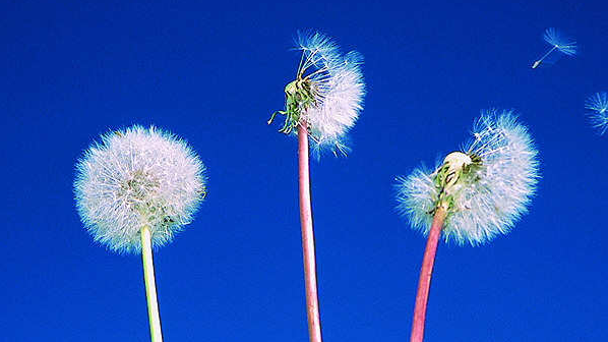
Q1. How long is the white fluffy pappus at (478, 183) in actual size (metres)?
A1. I make the white fluffy pappus at (478, 183) about 0.051 m.

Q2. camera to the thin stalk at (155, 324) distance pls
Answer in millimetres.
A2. Roughly 424 mm from the viewpoint.

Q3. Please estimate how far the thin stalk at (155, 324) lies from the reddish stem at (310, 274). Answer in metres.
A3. roughly 0.056 m

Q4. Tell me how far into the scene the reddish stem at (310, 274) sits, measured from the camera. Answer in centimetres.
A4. About 41.6 cm from the camera.

